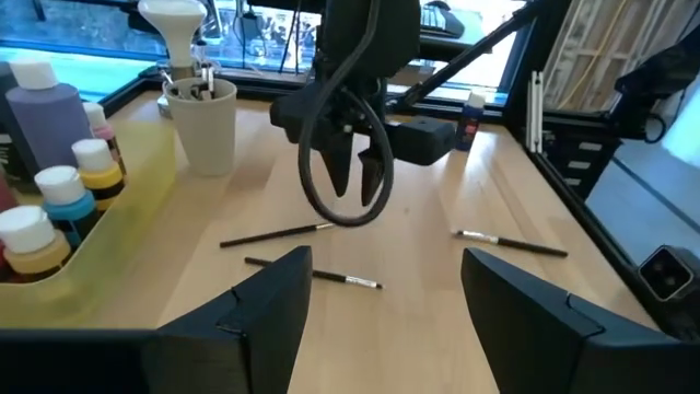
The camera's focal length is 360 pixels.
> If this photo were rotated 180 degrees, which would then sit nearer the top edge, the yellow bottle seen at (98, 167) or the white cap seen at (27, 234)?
the white cap
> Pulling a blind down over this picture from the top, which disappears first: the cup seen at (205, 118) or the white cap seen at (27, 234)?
the cup
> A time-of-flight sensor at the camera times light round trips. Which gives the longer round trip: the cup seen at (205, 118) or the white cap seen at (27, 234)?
the cup
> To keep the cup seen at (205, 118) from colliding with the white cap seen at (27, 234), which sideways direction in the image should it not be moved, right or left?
left
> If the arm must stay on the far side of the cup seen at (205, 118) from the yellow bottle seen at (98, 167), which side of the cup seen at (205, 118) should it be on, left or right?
right
